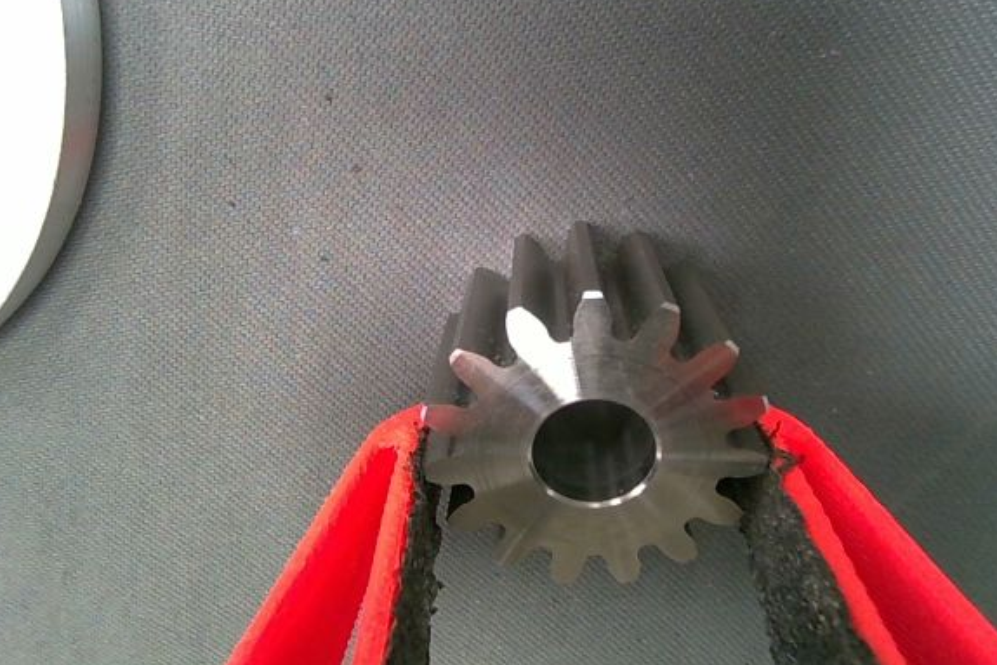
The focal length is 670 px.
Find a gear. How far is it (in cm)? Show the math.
Position in the image: (594, 443)
Edges: (429, 403), (765, 403)
Size in the image = 765 - 429 = 336 px
True size ≈ 4.0 cm
Depth = focal length × true size / size in the image = 670 × 4.0 / 336 = 8.0 cm
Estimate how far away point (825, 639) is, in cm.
6.6
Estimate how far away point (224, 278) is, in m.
0.102
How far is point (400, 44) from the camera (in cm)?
8.8
